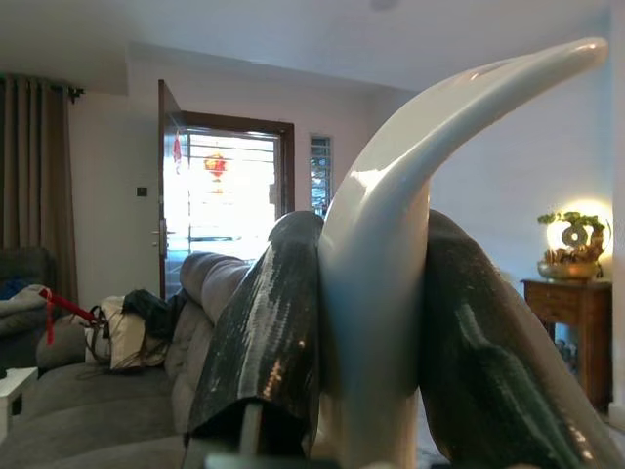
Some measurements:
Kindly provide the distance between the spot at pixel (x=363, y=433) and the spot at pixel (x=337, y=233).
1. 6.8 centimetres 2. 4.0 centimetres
2
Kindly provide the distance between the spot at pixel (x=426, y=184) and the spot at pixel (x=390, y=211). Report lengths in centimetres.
0.8 centimetres
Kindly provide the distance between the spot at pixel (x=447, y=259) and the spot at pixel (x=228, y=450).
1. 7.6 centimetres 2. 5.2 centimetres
2
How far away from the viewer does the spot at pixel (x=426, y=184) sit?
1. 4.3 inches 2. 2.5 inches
2
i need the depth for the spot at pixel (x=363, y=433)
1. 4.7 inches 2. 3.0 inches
2
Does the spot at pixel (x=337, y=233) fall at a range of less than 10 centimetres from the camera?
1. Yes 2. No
1
